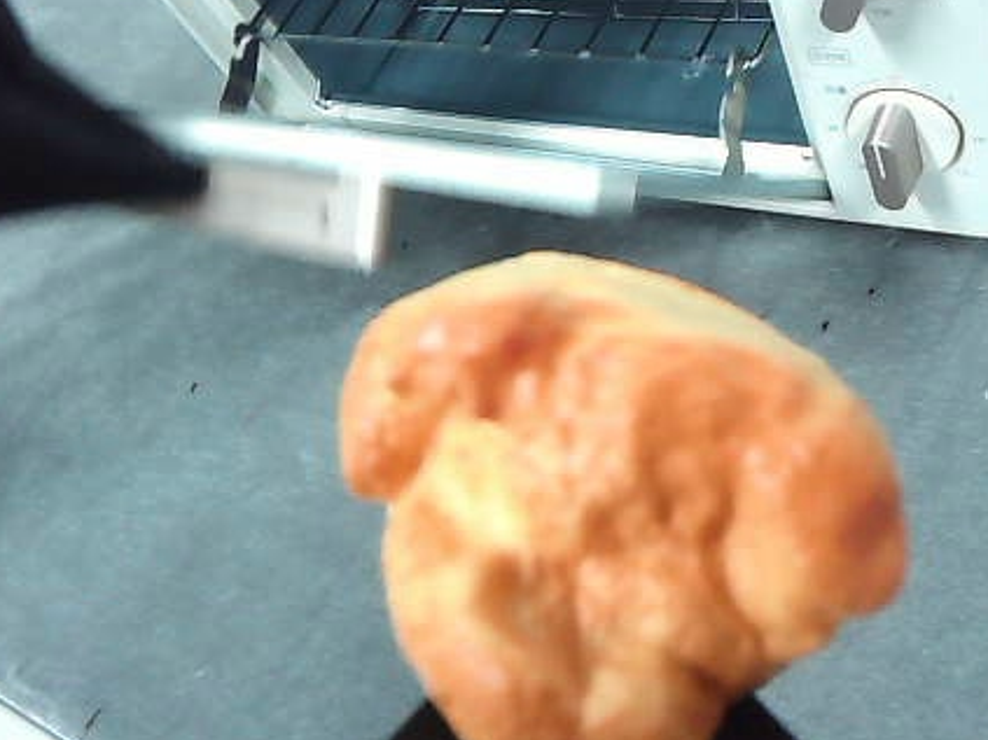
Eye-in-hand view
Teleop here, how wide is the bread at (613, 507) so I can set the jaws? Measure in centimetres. 4.4
